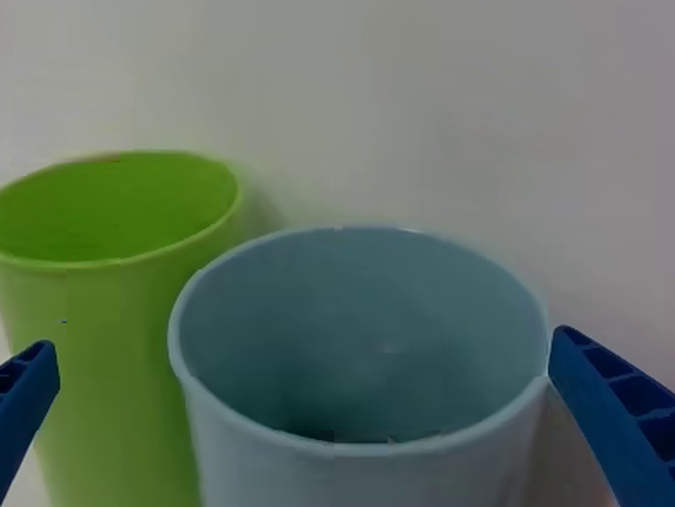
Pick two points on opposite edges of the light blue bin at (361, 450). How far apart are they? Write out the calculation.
Real size ~ 13.0 cm
Edge pixels: (199, 462), (525, 462)
Apparent size = 525 - 199 = 326 px
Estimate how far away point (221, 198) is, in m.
0.444
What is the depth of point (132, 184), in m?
0.474
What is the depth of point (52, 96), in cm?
59.7
